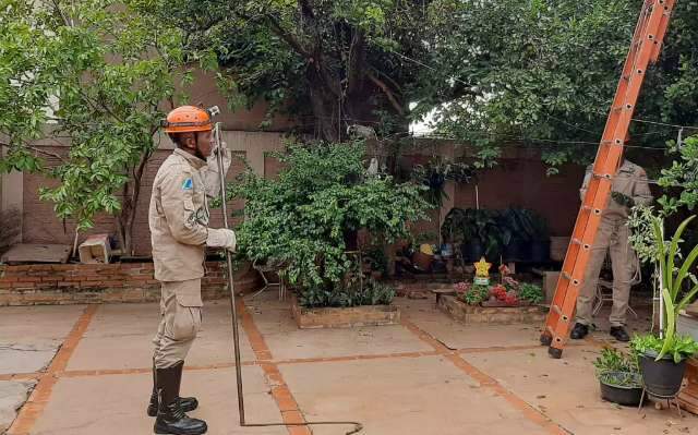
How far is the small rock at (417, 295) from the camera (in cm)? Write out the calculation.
Edges: (407, 295), (428, 295)
Physical span ~ 29.7 cm
Apparent span = 428 - 407 = 21 px
Focal length ~ 630 px
Distance from the camera = focal length * physical span / apparent span = 630 * 29.7 / 21 = 891.0 cm
